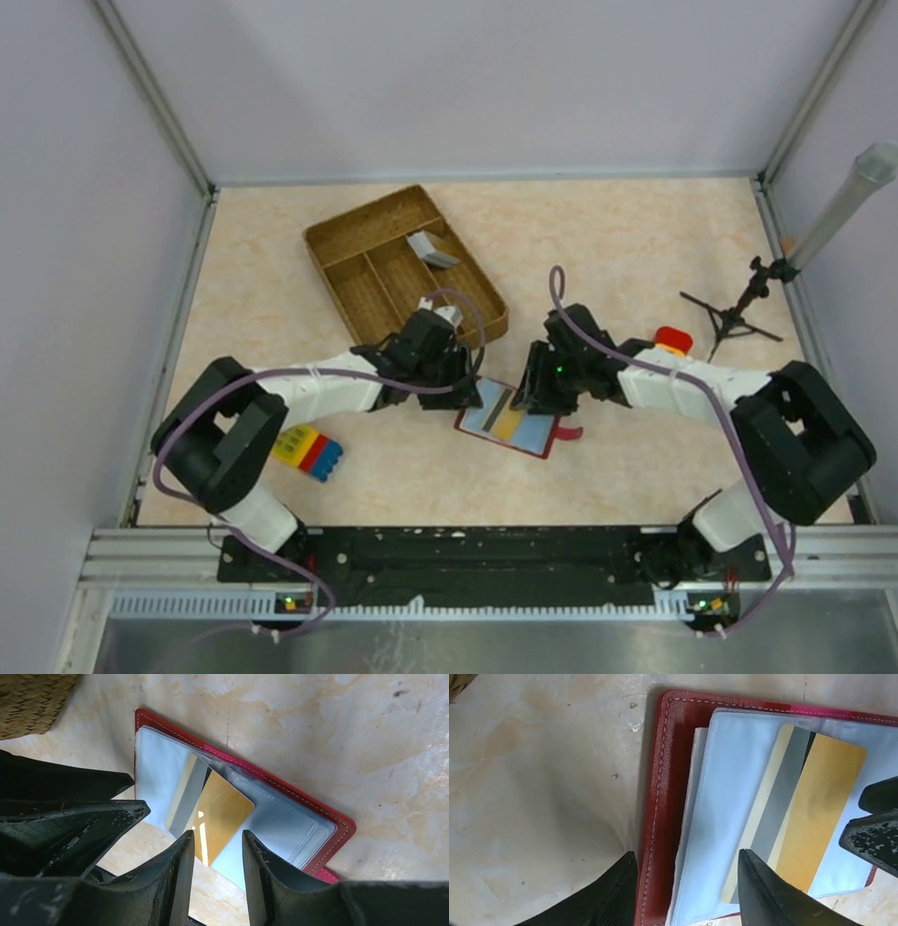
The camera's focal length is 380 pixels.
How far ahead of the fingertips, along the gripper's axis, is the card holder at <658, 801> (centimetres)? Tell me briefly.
The card holder at <658, 801> is 1.6 cm ahead.
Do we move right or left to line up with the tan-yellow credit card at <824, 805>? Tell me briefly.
Right, I think.
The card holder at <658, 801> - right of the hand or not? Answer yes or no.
No.
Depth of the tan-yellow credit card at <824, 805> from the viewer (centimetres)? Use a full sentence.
The camera is 18.2 cm from the tan-yellow credit card at <824, 805>.
